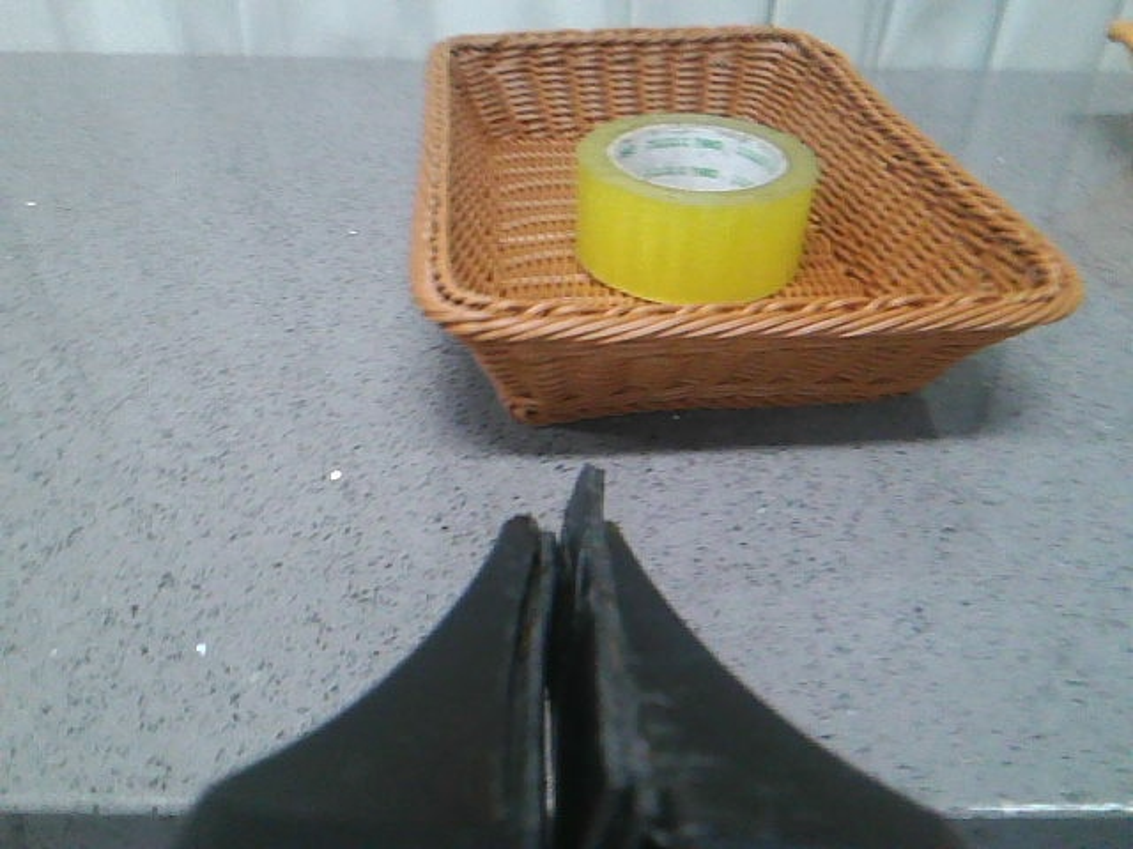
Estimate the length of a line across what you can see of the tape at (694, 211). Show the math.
True span ≈ 10.3 cm
Edges: (578, 208), (809, 208)
Apparent span = 809 − 578 = 231 px
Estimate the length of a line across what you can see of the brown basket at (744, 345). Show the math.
True span ≈ 24.1 cm
Edges: (413, 232), (1014, 211)
Apparent span = √((1014 − 413)² + (232 − 211)²) = 601 px
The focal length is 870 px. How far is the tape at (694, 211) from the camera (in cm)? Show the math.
Distance from the camera = focal length × true span / apparent span = 870 × 10.3 / 231 = 38.8 cm
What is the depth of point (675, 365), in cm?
30.8
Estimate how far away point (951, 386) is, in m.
0.369
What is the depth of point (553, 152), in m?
0.543
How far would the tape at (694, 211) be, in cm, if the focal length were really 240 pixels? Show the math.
Distance from the camera = focal length × true span / apparent span = 240 × 10.3 / 231 = 10.7 cm
